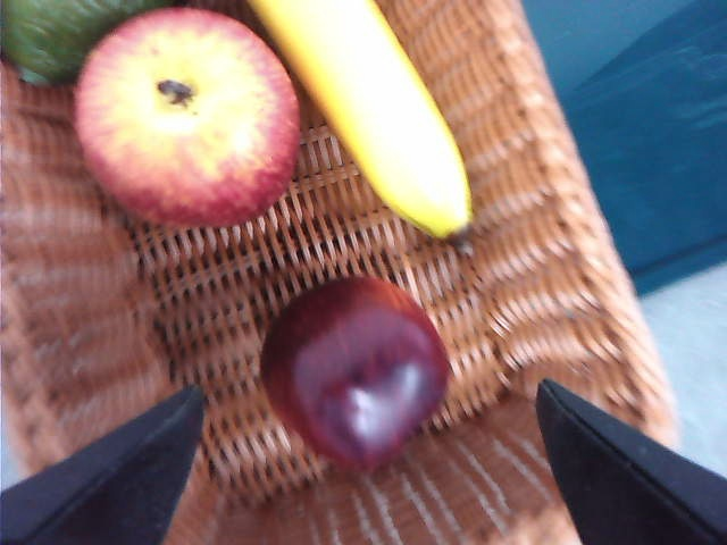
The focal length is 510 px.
Input: If I tell someone standing where the camera is to look right of the red-yellow apple to find the banana, is that correct advice?
[A] no [B] yes
Output: B
Input: After mirroring the image left-to-right, would the banana sit to the left or right of the red-yellow apple?
[A] right [B] left
Output: B
Input: If the wicker basket seen at (544, 284) were knocked straight sideways toward the closer of the photo's left and right edges, which edge would it head for, right or left?
[A] right [B] left
Output: A
